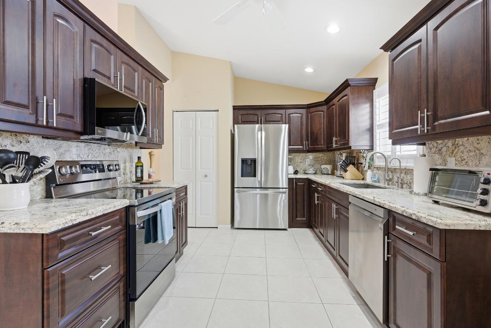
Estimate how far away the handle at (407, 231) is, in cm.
129.0
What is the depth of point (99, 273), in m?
1.341
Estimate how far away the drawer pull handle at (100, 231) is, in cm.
127.4
